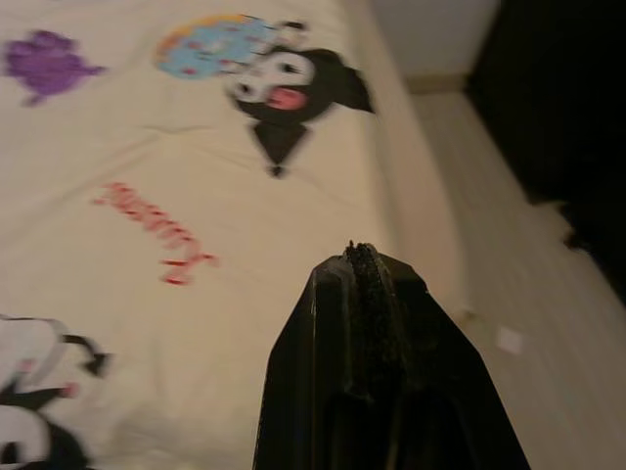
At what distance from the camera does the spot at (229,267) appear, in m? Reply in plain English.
Relative to the camera, the spot at (229,267) sits at a depth of 0.355 m.
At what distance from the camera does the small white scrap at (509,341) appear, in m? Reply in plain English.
Relative to the camera, the small white scrap at (509,341) sits at a depth of 0.846 m.
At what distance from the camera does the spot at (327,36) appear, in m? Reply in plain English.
Relative to the camera, the spot at (327,36) sits at a depth of 0.515 m.
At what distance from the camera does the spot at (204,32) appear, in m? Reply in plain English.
Relative to the camera, the spot at (204,32) sits at a depth of 0.533 m.
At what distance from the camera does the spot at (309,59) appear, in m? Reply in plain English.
Relative to the camera, the spot at (309,59) sits at a depth of 0.496 m.
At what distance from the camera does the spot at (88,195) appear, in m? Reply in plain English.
Relative to the camera, the spot at (88,195) sits at a depth of 0.395 m.
